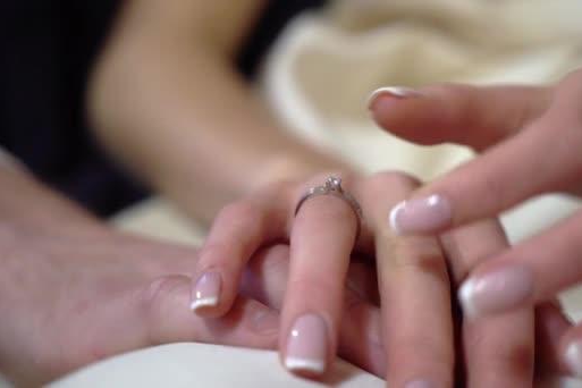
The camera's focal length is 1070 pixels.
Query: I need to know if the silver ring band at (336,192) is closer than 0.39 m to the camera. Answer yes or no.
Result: yes
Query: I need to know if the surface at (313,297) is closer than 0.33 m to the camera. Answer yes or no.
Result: yes
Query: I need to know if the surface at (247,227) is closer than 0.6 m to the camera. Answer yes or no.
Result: yes
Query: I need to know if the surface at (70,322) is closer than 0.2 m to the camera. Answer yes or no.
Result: no
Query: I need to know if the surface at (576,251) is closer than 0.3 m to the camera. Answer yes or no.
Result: yes
